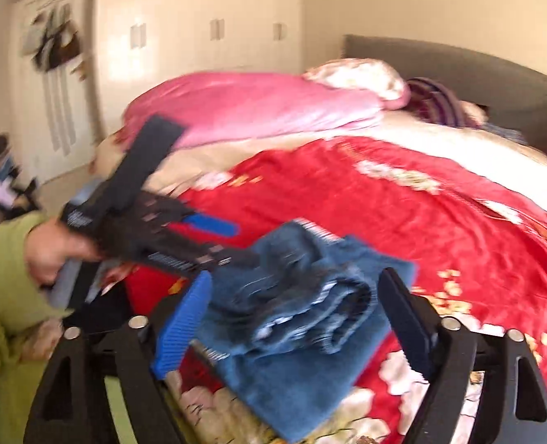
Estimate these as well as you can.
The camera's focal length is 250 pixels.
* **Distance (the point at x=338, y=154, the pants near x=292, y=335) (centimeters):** 52.4
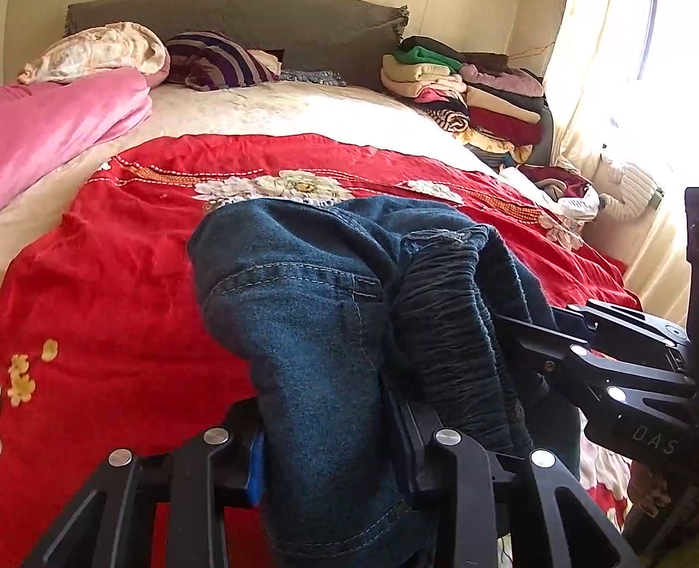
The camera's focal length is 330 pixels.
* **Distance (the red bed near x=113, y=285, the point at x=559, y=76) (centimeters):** 216.3
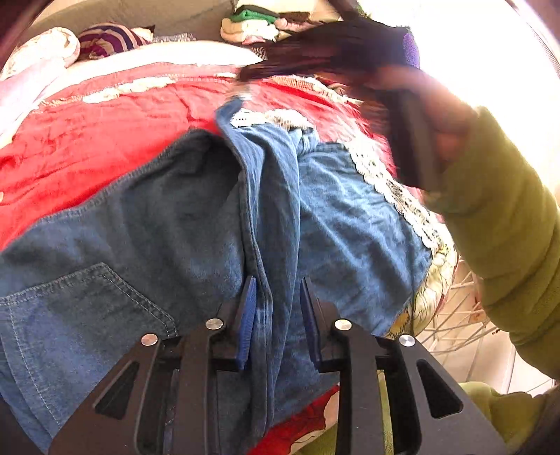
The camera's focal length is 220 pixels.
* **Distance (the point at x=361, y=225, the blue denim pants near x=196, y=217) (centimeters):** 14.6
